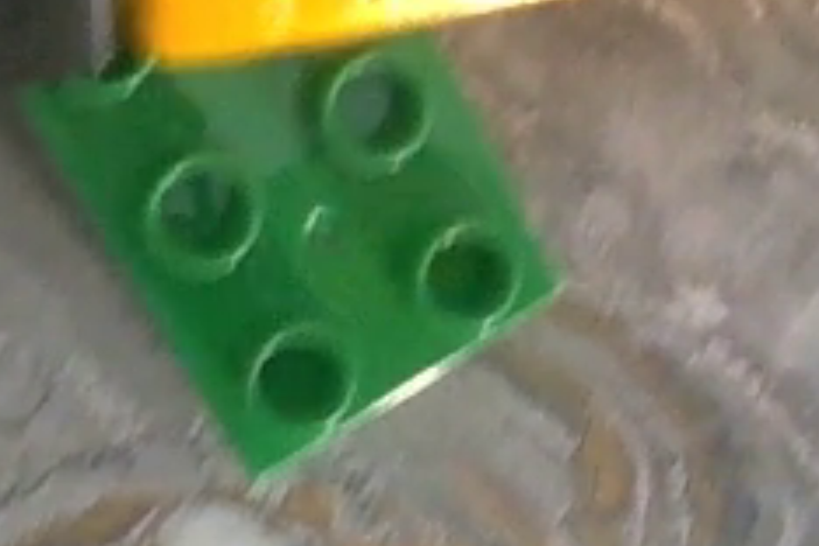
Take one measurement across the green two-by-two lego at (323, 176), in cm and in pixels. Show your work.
Physical size ≈ 3.1 cm
Endpoints: (141, 288), (460, 93)
Size in the image = sqrt((460 - 141)^2 + (288 - 93)^2) = 374 px
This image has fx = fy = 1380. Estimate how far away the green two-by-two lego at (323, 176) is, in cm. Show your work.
Distance from the camera = focal length * physical size / size in the image = 1380 * 3.1 / 374 = 11.4 cm
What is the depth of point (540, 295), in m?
0.12
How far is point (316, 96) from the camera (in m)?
0.11
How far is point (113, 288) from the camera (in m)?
0.13
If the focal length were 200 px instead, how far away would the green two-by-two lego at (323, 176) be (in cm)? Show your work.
Distance from the camera = focal length * physical size / size in the image = 200 * 3.1 / 374 = 1.7 cm
